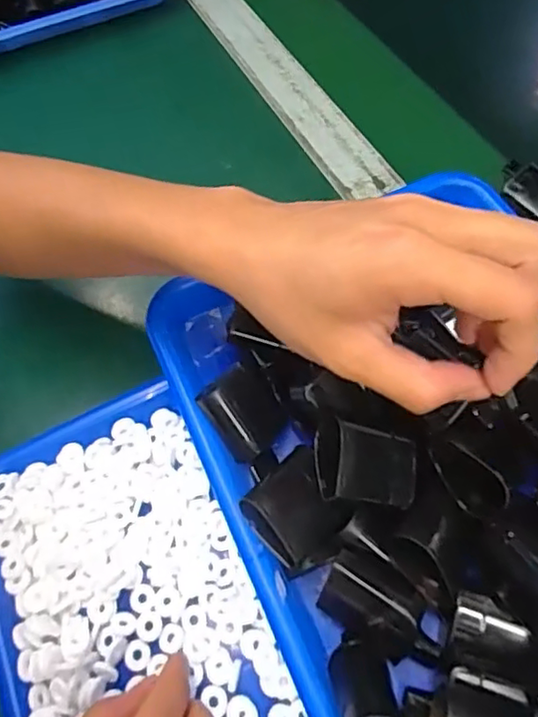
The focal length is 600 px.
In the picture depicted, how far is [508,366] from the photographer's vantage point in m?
0.225

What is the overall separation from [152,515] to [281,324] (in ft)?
0.551

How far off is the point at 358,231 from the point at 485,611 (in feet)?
0.608

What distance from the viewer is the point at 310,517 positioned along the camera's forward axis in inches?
12.27

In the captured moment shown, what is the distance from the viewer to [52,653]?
32.4 cm

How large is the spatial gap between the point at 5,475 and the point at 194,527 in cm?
11.3

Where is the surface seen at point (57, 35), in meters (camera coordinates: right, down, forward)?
(-0.220, -0.336, 0.566)

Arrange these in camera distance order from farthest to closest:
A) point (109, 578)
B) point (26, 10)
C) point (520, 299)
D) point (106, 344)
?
point (26, 10) → point (106, 344) → point (109, 578) → point (520, 299)

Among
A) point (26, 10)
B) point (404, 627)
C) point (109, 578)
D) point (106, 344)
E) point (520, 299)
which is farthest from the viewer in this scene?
point (26, 10)

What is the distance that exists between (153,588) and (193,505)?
4.6 cm

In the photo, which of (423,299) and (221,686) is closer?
(423,299)

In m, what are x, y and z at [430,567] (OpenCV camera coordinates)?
(0.075, 0.094, 0.311)

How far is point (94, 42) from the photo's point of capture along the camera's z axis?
578 millimetres

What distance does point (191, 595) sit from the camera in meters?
0.348

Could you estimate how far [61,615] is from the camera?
338 mm

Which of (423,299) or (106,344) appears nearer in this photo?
(423,299)

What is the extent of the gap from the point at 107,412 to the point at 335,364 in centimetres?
18.4

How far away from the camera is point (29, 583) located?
34.0 cm

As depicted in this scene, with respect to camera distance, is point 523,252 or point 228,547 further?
point 228,547

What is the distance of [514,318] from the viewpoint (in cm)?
21.1

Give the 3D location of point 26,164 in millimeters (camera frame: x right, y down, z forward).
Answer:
(-137, -110, 319)

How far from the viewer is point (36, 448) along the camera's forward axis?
365mm

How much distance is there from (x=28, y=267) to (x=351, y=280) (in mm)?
215
